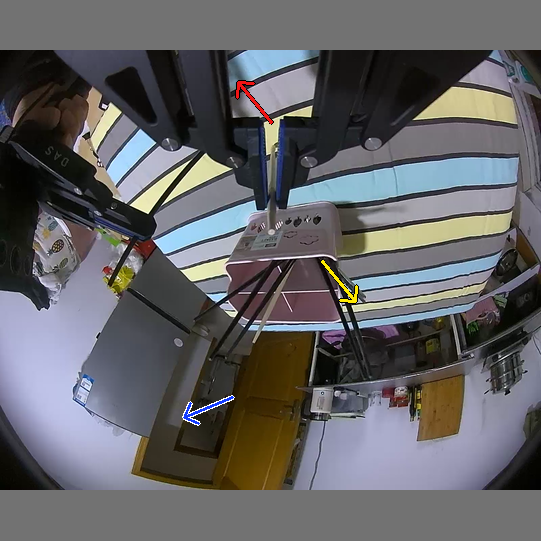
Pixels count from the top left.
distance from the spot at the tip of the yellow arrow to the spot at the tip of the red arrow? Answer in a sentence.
It comes to 18.3 inches.
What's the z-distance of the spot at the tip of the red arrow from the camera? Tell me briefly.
Roughly 7.5 inches.
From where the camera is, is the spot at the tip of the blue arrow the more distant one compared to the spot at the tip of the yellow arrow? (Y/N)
Y
